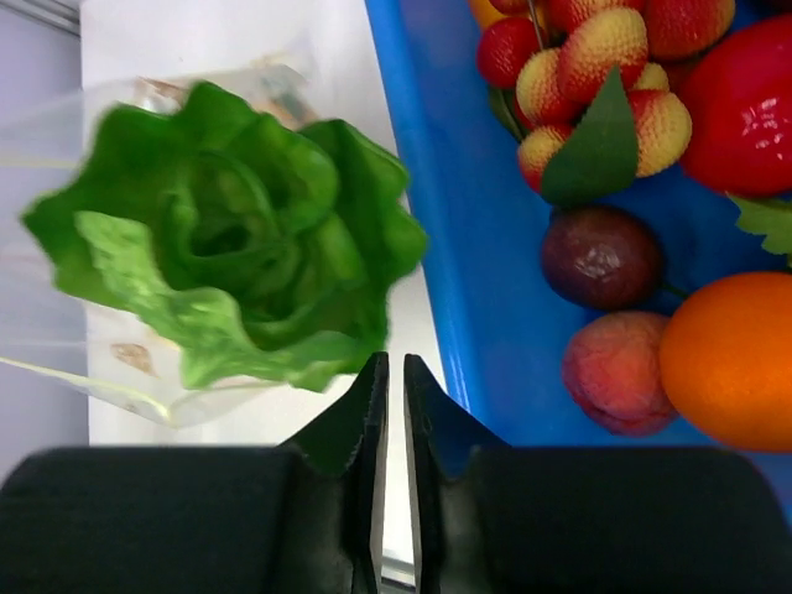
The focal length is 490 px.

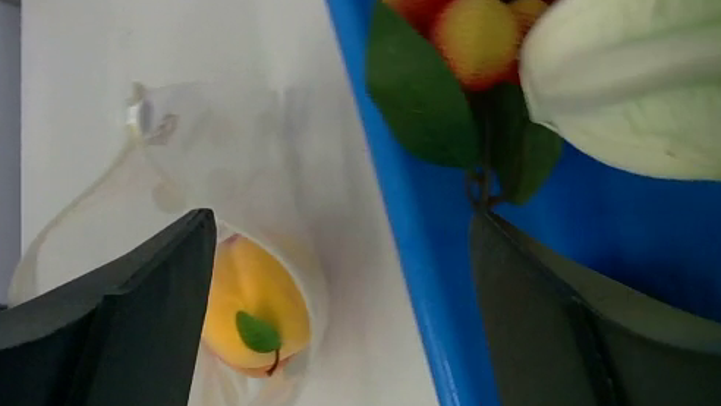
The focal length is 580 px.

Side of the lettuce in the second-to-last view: left.
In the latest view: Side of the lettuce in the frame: right.
